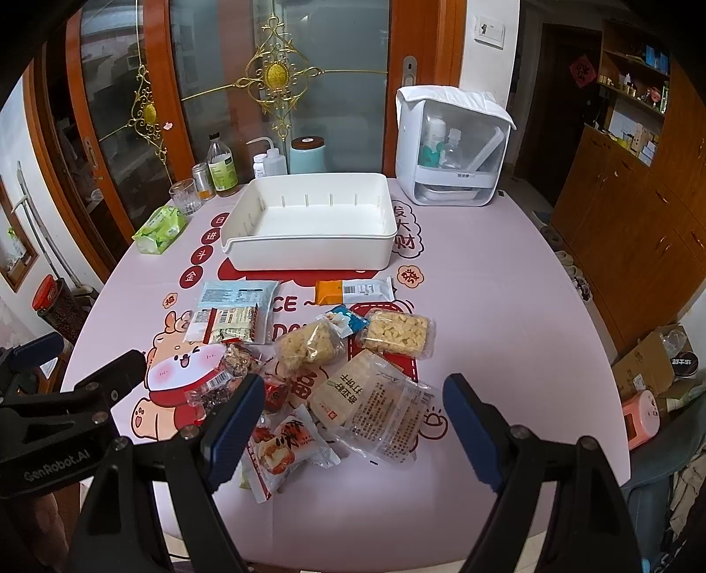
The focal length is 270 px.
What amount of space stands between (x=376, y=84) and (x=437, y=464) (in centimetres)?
82.9

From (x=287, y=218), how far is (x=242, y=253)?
0.191m

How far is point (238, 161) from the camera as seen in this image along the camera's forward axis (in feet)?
2.294

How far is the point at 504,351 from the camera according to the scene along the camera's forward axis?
1.254 ft

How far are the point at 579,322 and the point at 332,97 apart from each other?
2.655 feet

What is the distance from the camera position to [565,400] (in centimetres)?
31.9

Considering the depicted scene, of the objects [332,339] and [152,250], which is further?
[152,250]

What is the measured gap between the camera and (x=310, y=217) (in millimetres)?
593

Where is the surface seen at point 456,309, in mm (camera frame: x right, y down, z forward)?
(173, 10, 434)

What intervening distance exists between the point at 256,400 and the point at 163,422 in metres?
0.338

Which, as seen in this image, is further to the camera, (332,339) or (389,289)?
(389,289)

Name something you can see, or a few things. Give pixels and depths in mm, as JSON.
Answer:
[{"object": "large cracker pack", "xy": [375, 397], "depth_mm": 298}]

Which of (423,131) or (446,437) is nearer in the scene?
(446,437)

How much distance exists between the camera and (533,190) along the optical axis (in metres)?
2.379

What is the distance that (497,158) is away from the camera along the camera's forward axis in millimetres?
526

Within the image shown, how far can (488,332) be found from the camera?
404mm

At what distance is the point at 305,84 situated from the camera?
0.530m

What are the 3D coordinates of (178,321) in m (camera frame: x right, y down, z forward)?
(-0.316, 0.032, 0.411)
